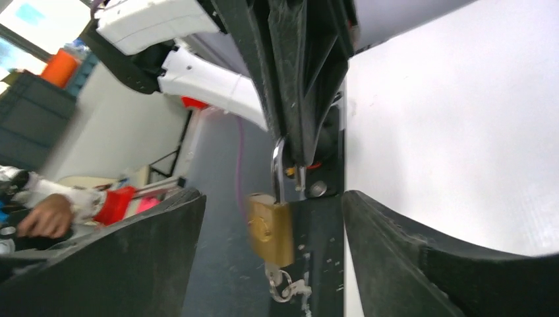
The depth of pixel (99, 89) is 213 cm.
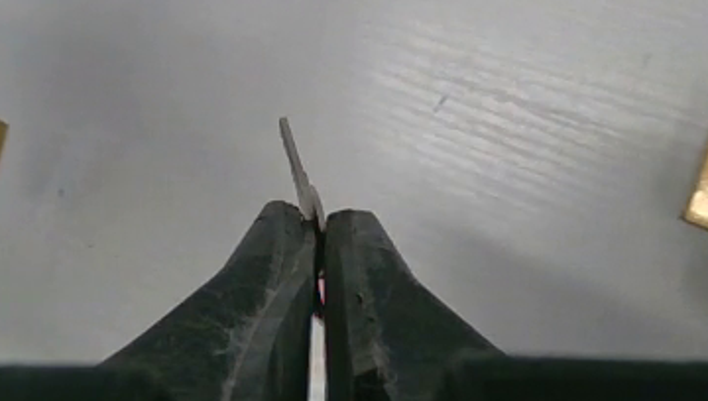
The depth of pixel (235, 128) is 23 cm.
